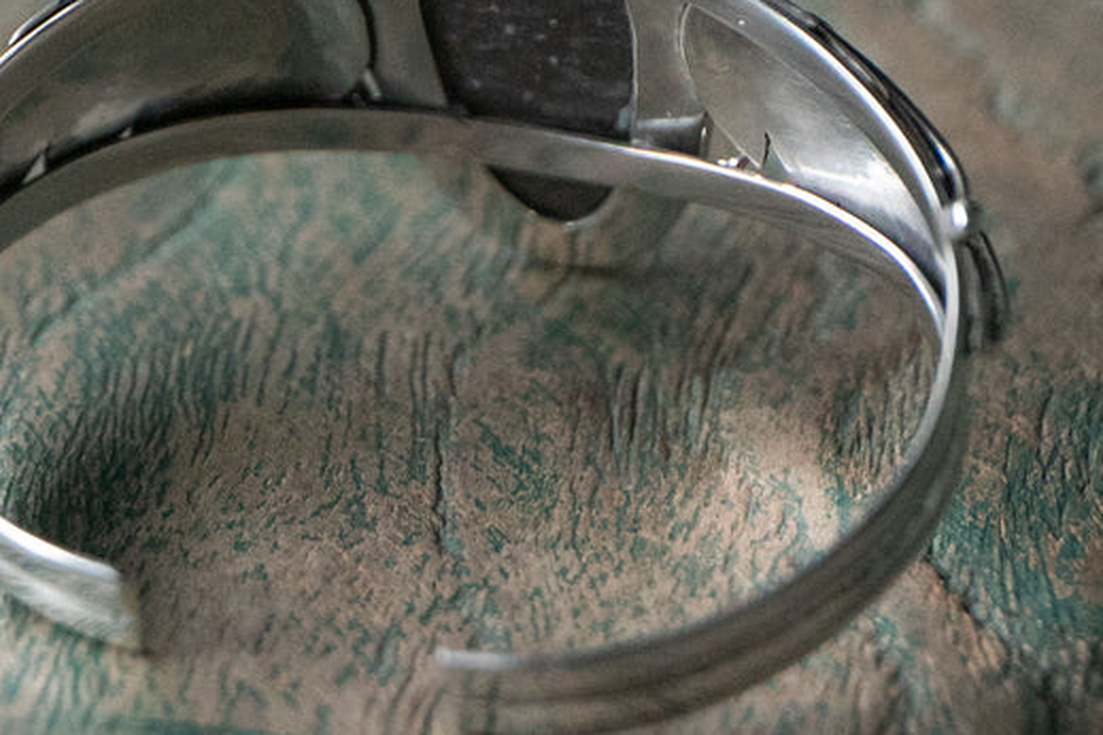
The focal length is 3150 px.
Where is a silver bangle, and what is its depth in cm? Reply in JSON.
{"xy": [515, 81], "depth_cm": 18.7}
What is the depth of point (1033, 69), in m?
0.20
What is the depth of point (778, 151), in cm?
17.7
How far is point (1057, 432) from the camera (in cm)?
16.9
